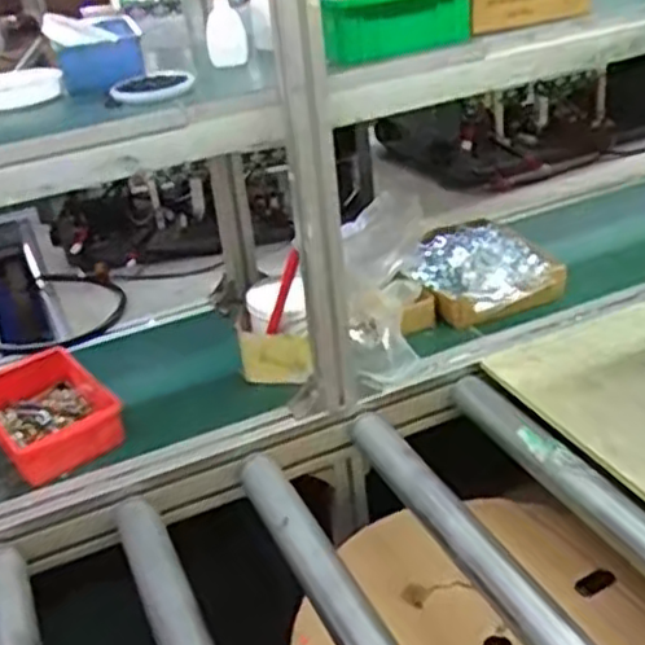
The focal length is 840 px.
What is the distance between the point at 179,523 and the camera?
1012mm

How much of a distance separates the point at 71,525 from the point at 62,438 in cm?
9.9

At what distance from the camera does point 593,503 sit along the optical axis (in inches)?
34.94

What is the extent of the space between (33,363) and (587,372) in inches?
28.22

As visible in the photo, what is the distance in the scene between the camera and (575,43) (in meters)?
0.968

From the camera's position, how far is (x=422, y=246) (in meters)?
1.281

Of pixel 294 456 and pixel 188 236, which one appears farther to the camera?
pixel 188 236

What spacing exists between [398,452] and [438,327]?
0.227 metres

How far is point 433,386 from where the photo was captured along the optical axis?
1.072m

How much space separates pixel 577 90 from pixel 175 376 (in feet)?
3.431

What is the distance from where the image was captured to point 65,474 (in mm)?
998

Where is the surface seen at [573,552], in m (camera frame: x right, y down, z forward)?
(0.291, 0.267, 0.994)

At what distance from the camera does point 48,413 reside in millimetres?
1066

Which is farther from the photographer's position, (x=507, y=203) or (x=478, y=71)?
(x=507, y=203)

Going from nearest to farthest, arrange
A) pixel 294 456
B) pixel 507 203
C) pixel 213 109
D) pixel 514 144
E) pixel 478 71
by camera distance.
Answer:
pixel 213 109, pixel 478 71, pixel 294 456, pixel 507 203, pixel 514 144

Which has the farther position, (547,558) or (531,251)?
(531,251)

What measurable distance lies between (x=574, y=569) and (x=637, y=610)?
76 mm

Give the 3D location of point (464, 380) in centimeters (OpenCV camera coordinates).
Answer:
(18.1, 7.3, 108.3)

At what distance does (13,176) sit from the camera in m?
0.805

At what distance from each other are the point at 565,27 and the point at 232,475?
66.5 centimetres

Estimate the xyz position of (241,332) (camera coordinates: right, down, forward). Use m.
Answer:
(-0.107, 0.013, 1.111)

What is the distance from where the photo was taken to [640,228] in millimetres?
1405

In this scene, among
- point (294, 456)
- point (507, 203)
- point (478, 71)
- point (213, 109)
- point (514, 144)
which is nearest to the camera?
point (213, 109)
